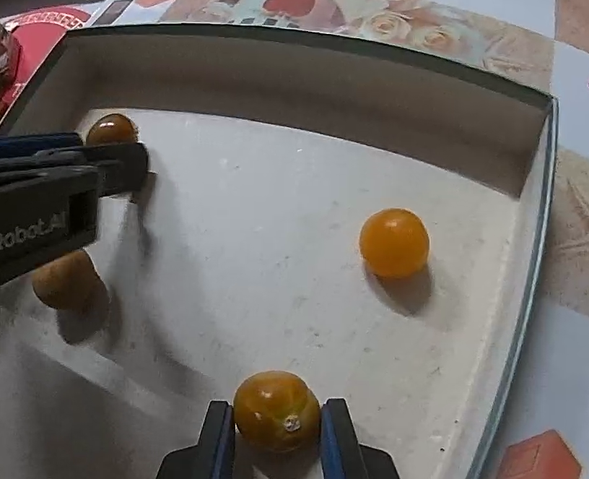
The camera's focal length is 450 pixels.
(1) The orange-green tomato located at (x=275, y=415) — depth (inches)? A rough figure will do.
Solution: 4in or so.
(2) The yellow-orange tomato located at (x=394, y=243) — depth (inches)? A rough figure will do.
Solution: 5in or so.
(3) The shallow white tray located at (x=538, y=216) — depth (inches)? A rough figure will do.
Solution: 4in or so.
(4) Pixel (x=119, y=16) — depth (inches)? A rough figure will do.
Solution: 9in or so.
(5) Pixel (x=543, y=55) — depth (inches)? A rough figure will do.
Solution: 7in or so.
